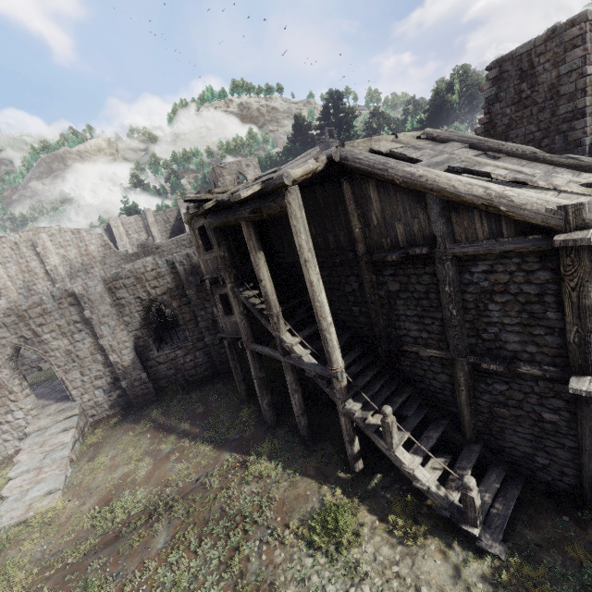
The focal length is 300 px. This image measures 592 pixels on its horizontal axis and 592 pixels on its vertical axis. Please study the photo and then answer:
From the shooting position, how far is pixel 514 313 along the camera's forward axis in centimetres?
661

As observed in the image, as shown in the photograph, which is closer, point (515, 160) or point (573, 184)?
point (573, 184)

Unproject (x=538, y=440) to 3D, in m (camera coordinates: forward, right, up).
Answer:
(7.25, 5.95, -3.55)

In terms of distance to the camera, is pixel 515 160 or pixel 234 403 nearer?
pixel 515 160

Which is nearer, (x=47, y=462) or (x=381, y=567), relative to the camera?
(x=381, y=567)

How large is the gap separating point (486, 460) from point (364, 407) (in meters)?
3.56

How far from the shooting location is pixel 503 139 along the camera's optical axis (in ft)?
55.1

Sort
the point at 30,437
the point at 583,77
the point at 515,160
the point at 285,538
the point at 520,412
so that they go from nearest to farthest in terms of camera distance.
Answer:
the point at 520,412 < the point at 285,538 < the point at 515,160 < the point at 583,77 < the point at 30,437

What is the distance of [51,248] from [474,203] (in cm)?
3822

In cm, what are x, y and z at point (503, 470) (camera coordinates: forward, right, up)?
(793, 556, -467)

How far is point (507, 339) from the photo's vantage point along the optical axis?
690 cm

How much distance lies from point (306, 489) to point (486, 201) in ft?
31.5

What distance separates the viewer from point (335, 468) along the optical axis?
32.0ft

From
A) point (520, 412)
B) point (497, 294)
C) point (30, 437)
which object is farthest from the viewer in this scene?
point (30, 437)

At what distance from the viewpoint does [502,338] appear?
6.96 m

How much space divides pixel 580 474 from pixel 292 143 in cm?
6778

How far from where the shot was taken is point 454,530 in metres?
7.32

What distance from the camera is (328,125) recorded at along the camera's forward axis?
5941 centimetres

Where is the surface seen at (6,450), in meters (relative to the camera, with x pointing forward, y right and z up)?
(15.70, -15.38, -8.17)

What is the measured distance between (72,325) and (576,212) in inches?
779

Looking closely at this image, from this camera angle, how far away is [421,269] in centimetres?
789

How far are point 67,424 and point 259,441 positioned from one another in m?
10.5

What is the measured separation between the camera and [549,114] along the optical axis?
14.7 m
